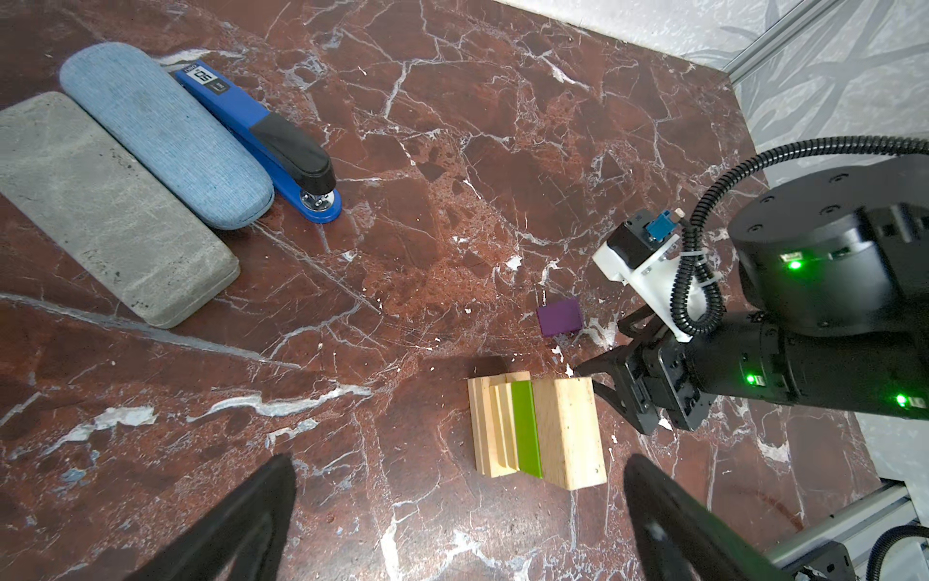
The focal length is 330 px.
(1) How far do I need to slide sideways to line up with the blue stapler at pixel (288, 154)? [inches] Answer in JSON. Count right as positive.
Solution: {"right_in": -5.1}
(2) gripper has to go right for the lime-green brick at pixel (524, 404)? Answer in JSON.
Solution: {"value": true}
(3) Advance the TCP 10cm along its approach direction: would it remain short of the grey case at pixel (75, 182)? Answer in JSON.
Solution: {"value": true}
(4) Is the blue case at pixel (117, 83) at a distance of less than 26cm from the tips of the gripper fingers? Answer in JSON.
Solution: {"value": false}
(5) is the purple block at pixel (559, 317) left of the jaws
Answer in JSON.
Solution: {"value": false}
